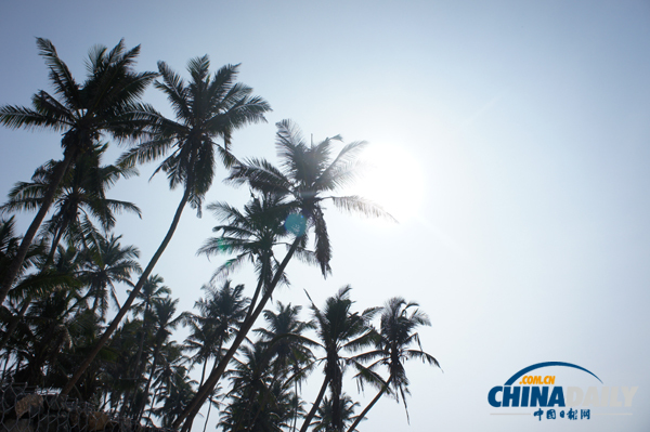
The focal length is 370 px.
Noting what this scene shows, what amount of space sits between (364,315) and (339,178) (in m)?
8.15

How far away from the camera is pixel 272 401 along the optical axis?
21812 mm

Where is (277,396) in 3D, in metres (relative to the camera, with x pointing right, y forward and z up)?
(-4.16, 32.38, -15.98)

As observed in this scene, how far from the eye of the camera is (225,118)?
15.1m

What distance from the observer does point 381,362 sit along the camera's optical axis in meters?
21.9

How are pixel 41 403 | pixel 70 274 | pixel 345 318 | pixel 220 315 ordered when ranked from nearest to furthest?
pixel 41 403, pixel 70 274, pixel 345 318, pixel 220 315

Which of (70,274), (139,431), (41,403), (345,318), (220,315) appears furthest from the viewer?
(220,315)

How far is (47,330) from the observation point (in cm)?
1336

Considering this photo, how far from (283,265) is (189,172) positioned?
518cm

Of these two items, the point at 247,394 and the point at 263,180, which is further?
the point at 247,394

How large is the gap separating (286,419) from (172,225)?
30.2m

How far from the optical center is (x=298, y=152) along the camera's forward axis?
15.3 m

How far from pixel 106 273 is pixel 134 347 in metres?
8.96

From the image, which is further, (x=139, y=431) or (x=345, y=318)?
(x=345, y=318)

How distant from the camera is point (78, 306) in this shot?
62.2 ft

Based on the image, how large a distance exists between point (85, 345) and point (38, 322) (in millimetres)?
3854

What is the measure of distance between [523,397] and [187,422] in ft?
58.2

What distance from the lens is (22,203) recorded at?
52.2 ft

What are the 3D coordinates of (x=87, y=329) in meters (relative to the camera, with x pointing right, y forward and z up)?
(-9.73, 15.00, -4.66)

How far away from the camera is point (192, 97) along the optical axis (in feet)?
49.3

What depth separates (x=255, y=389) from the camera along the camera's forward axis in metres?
22.9

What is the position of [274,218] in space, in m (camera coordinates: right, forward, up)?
(-2.06, 14.98, -0.09)

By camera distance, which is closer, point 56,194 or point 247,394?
point 56,194
